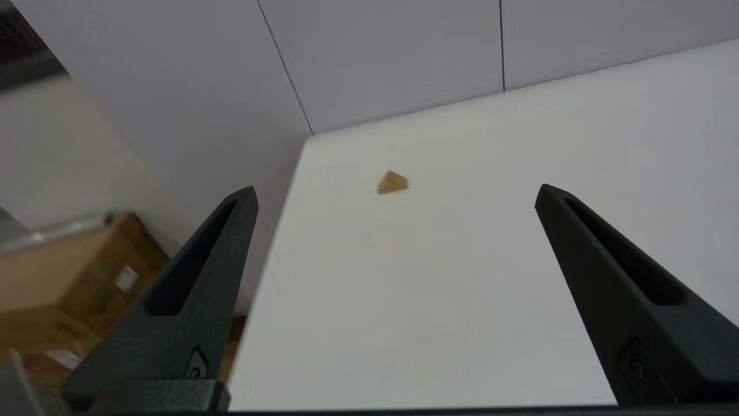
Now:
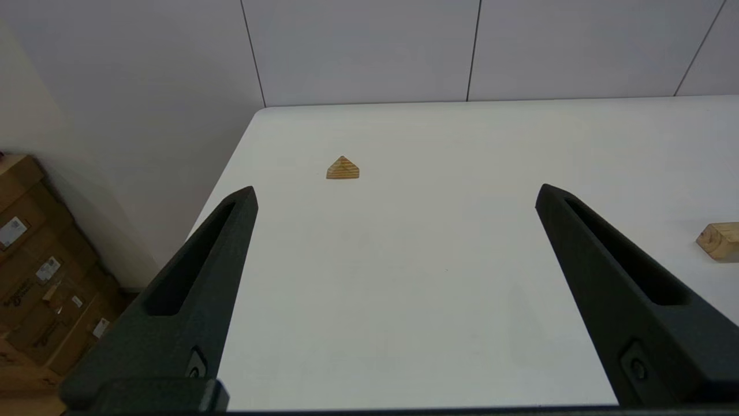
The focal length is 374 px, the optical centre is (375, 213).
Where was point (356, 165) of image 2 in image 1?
[404, 177]
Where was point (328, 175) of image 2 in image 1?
[378, 192]
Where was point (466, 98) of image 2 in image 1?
[503, 87]
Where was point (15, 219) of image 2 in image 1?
[126, 267]
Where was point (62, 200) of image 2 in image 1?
[159, 245]
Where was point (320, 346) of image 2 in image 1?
[390, 354]
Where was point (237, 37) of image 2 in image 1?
[278, 78]
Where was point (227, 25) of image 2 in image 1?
[267, 70]
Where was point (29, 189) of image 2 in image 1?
[133, 241]
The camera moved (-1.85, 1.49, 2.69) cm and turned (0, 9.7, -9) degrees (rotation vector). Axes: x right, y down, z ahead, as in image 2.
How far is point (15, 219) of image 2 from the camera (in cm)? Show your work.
Match in image 1: (126, 267)
Lens distortion: small
With the camera's turn undone = (126, 267) rotated by (0, -9.7, 9) degrees = (15, 224)
Disparity in y = 224 − 219 = 5 px, too small to triangulate
Depth by eye ≈ 85.5 cm
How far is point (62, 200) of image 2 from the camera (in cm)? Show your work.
Match in image 1: (159, 245)
Lens distortion: small
With the camera's turn undone = (159, 245) rotated by (0, -9.7, 9) degrees = (62, 205)
Disparity in y = 205 − 200 = 5 px, too small to triangulate
Depth by eye ≈ 98.7 cm
